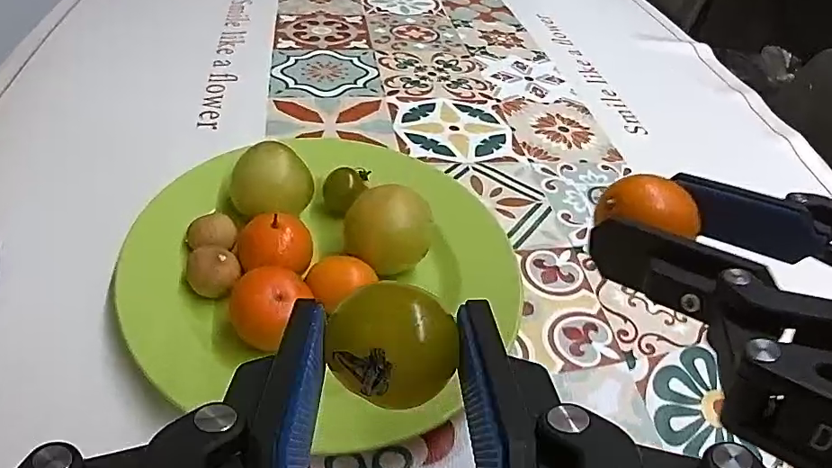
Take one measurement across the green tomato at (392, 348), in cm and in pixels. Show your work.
True size ≈ 2.9 cm
Edge pixels: (392, 281), (392, 409)
Size in pixels = 409 - 281 = 128 px
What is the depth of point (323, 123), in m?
0.432
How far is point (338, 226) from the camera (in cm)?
33.4
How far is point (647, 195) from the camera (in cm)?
14.4
